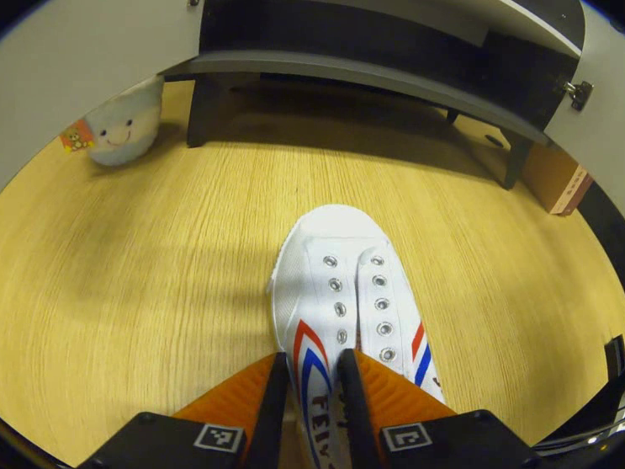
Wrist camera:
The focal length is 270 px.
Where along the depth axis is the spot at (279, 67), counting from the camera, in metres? ~0.201 meters
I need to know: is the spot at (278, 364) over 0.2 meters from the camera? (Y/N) N
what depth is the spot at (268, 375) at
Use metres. ~0.115 meters
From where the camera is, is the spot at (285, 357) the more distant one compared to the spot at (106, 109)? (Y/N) N
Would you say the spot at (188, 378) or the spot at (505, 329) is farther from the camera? the spot at (505, 329)
